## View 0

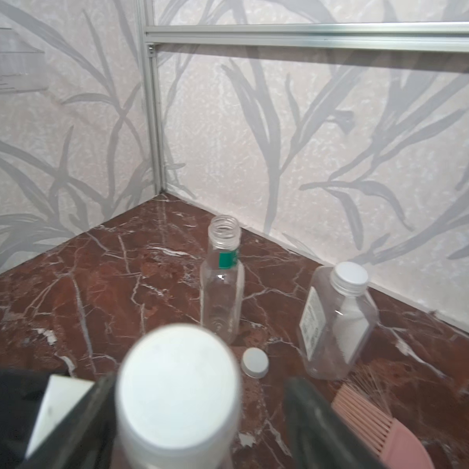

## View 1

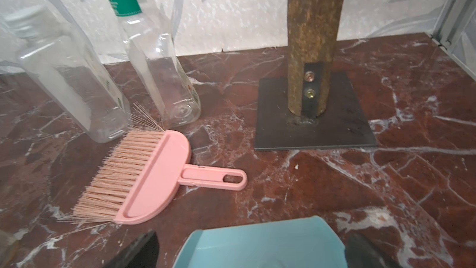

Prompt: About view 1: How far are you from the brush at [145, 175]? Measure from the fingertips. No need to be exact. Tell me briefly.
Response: That's about 200 millimetres.

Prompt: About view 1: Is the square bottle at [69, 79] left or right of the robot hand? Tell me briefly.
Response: Left!

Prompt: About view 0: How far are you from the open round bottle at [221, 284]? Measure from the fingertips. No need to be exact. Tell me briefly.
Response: Close to 268 millimetres.

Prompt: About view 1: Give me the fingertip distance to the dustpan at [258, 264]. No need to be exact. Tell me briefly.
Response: Distance is 97 millimetres.

